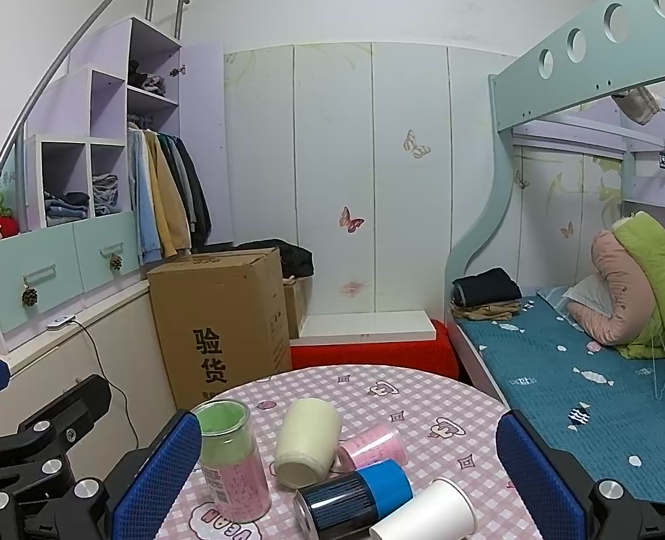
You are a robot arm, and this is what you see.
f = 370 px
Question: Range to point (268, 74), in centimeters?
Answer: Roughly 169.8 cm.

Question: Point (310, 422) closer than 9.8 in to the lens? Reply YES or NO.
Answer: NO.

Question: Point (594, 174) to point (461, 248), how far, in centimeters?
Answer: Best guess: 96.2 cm.

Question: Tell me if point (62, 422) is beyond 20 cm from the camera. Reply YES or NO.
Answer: NO.

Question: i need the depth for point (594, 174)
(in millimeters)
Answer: Approximately 1656 mm.

